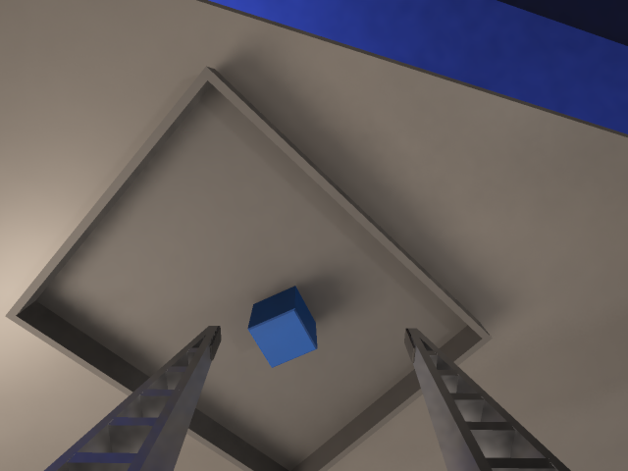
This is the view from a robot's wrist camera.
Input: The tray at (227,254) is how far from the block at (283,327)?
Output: Approximately 2.3 inches.
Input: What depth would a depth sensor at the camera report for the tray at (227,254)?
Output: Approximately 9.8 inches.
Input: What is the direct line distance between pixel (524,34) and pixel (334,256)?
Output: Approximately 44.6 inches.
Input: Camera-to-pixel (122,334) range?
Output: Approximately 10.5 inches.
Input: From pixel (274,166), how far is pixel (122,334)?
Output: Approximately 6.1 inches.
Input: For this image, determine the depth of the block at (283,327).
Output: Approximately 9.2 inches.
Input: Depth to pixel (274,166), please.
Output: Approximately 9.1 inches.
